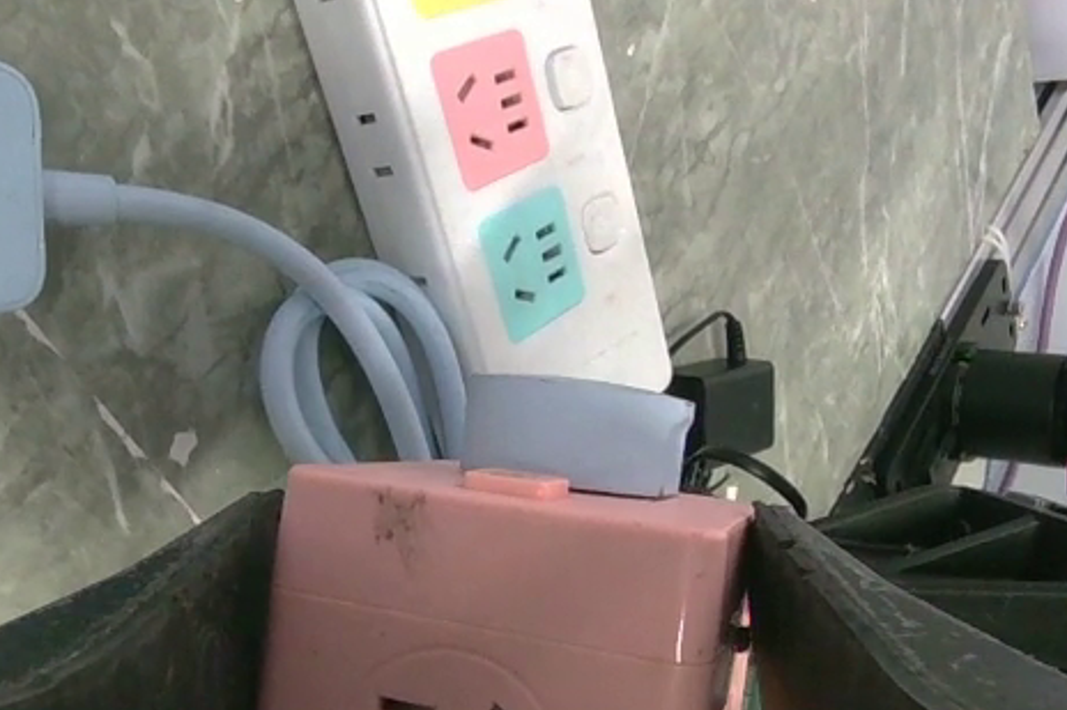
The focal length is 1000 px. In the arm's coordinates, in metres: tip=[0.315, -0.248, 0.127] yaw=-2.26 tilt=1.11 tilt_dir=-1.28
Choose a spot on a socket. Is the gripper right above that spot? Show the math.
Socket: pixel (486, 86)
Where the gripper would land: (157, 456)
Gap right in the picture ≈ 0.067 m
Gap up in the picture ≈ 0.090 m
Picture right, in the arm's axes = (cos(yaw), sin(yaw)) = (cos(-2.26), sin(-2.26)) = (-0.636, -0.772)
Picture up, in the arm's axes = (-sin(yaw), cos(yaw)) = (0.772, -0.636)
Move = gap right × picture right + gap up × picture up = 0.067 × (-0.636, -0.772) + 0.090 × (0.772, -0.636) = (0.027, -0.109) m
New position = tip + move = (0.315, -0.248) + (0.027, -0.109) = (0.342, -0.357) m
Distance to move = √(0.027² + (-0.109)²) = 0.112 m
Lined up (within 0.02 m)? 0.112 ≥ 0.02, so no
